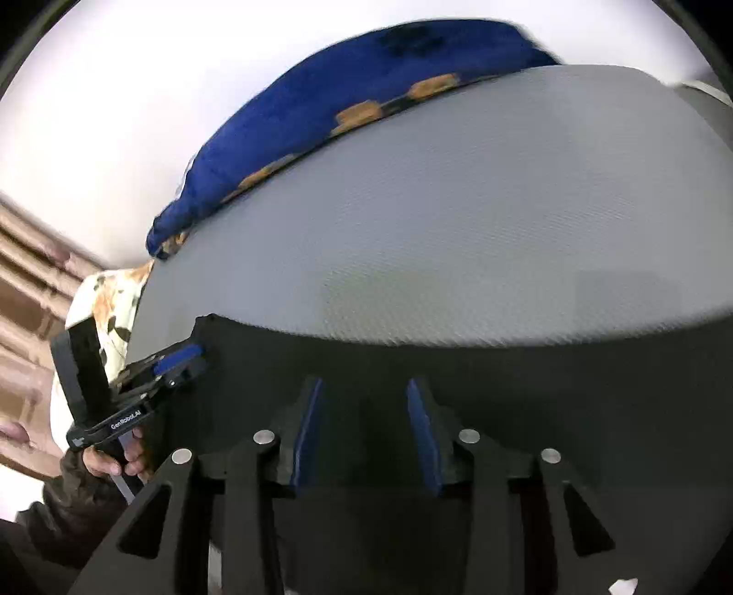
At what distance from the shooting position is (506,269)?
0.152 m

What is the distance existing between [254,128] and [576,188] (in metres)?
0.373

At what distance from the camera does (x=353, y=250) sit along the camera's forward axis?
0.734 feet

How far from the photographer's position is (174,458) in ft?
0.206

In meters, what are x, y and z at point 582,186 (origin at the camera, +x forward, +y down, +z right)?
(0.140, -0.087, 0.152)

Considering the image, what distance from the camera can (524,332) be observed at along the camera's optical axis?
0.440 feet

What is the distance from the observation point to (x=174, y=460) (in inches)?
2.44

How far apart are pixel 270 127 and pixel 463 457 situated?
39.3 cm

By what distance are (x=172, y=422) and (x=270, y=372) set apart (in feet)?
0.624

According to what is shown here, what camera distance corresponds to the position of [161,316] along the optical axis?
0.426m

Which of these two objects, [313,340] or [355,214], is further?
[355,214]

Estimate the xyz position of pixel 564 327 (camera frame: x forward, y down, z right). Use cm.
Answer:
(12.3, 0.9, 10.5)

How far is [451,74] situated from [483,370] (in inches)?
12.39

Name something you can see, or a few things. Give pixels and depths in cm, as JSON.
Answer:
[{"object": "pants", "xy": [550, 389], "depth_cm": 11.4}]

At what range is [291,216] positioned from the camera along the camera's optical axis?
29.7cm

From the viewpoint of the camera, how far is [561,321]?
125mm

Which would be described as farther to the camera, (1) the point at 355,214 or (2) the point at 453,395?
(1) the point at 355,214

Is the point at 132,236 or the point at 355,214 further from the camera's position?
the point at 132,236
